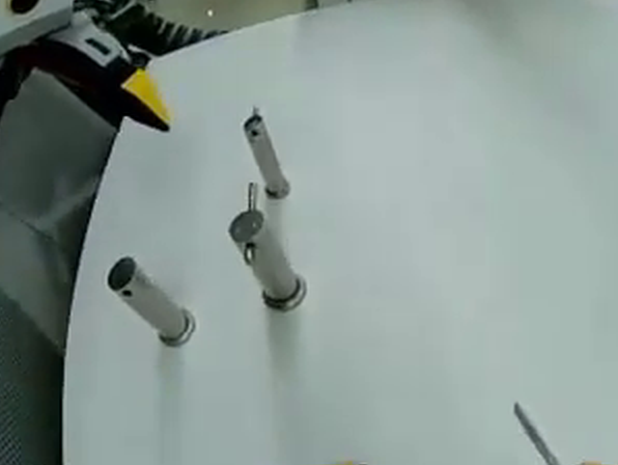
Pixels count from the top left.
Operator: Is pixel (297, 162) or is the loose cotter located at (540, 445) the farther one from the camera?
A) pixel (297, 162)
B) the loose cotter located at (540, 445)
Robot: A) pixel (297, 162)
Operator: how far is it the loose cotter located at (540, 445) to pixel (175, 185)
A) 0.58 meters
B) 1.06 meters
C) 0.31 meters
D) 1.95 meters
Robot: C) 0.31 meters
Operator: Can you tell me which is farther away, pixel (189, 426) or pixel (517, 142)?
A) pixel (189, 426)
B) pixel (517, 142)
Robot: B) pixel (517, 142)
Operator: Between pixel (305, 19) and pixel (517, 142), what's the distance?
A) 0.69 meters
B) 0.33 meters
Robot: B) 0.33 meters
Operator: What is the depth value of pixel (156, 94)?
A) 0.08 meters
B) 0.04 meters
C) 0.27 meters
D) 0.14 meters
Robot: C) 0.27 meters
